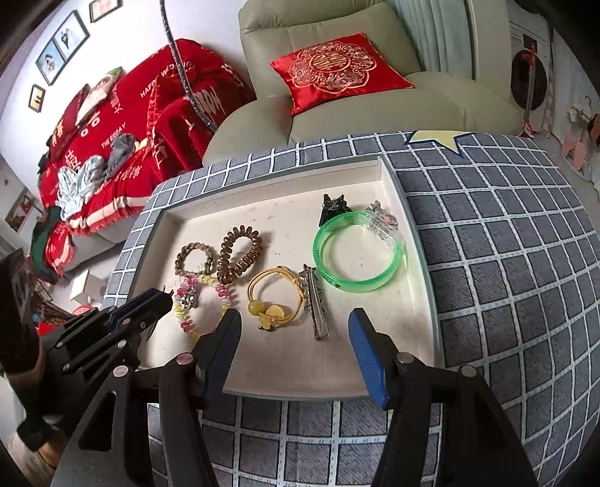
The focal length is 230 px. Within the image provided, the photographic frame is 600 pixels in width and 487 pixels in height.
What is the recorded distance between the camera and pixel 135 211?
0.906 metres

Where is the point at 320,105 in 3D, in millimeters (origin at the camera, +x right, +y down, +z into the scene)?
(83, -468, 602)

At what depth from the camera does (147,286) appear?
24.1cm

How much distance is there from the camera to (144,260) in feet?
0.804

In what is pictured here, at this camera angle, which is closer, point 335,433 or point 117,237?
point 335,433

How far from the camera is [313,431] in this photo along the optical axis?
0.130 metres

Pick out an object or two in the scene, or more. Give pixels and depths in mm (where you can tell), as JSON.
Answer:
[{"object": "brown coil tie", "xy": [240, 253]}, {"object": "green bangle", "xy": [356, 255]}, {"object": "braided tan bracelet", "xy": [193, 259]}, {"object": "yellow hair tie", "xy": [276, 300]}, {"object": "cream tray", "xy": [285, 195], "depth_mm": 258}, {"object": "silver hair clip", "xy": [317, 307], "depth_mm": 171}]

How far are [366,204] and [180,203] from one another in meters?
0.230

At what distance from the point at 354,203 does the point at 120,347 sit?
0.235 m

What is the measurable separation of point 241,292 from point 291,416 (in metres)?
0.117

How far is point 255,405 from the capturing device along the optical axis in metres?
0.152

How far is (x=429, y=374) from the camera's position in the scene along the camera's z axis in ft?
0.221

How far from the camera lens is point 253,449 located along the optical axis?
0.431 ft

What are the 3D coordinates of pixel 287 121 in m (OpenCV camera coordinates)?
(-0.019, -0.400, 0.605)

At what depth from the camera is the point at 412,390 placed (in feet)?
0.195

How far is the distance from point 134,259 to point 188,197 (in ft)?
0.444

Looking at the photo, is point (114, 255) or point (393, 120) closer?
point (393, 120)

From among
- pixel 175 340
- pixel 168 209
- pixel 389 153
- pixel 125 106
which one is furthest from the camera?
pixel 125 106
